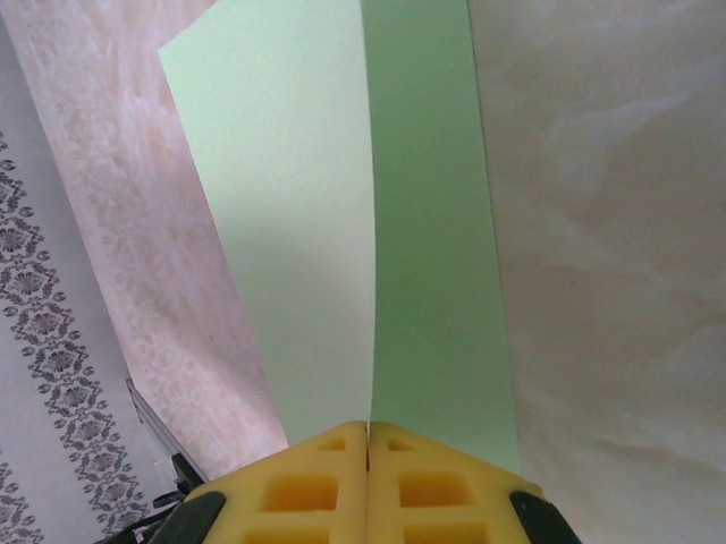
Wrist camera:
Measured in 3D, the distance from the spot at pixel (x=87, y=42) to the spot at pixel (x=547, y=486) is 339mm.
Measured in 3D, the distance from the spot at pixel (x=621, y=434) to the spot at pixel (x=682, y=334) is 27mm.
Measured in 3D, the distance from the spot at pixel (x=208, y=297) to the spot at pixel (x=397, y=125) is 190mm.
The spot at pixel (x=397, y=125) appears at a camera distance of 103mm.
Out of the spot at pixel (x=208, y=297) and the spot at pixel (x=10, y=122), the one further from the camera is the spot at pixel (x=10, y=122).
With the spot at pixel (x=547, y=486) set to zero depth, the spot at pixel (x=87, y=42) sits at 165mm.
